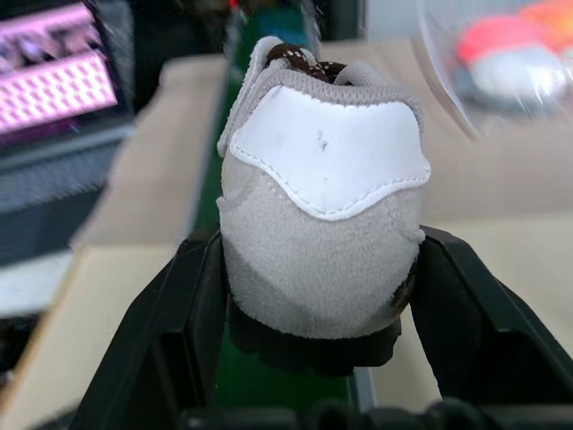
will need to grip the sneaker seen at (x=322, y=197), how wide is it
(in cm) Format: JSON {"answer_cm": 4.8}
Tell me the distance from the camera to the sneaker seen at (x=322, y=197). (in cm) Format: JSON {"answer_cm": 7.6}
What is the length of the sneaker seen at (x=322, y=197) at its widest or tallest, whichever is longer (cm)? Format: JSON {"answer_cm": 8.4}
